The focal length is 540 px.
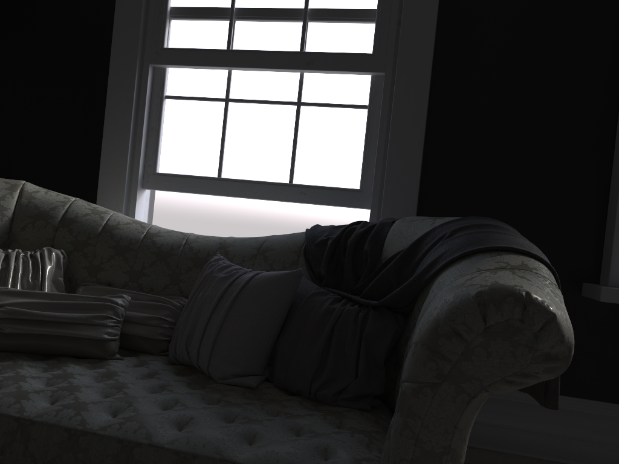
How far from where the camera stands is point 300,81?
2991 millimetres

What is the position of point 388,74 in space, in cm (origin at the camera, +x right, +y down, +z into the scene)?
(41, -89, 282)

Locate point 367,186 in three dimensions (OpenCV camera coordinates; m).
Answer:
(0.31, -0.30, 2.89)

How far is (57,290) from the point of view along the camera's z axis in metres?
2.38

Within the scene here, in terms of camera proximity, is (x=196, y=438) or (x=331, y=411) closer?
(x=196, y=438)

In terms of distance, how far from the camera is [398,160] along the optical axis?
9.10 feet

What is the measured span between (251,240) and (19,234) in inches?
43.1

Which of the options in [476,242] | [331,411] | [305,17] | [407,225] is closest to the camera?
[476,242]

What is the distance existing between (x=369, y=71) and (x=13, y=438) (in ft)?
7.50

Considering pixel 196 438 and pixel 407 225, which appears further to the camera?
pixel 407 225

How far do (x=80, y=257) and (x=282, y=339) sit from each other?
3.78ft

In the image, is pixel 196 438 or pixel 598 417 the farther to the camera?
pixel 598 417

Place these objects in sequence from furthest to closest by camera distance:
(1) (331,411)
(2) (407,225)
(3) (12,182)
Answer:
(3) (12,182) → (2) (407,225) → (1) (331,411)

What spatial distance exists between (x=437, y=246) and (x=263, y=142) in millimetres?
1565

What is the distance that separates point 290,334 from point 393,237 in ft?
1.80

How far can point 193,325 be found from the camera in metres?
2.04

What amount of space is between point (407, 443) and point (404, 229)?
99 cm

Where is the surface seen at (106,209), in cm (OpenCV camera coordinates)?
(-104, -17, 273)

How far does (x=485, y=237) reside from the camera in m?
1.64

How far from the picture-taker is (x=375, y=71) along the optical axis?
9.29 ft

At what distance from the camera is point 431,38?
2743 millimetres

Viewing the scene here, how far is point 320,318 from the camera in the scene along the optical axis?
1.92 m

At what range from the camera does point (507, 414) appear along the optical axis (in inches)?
109
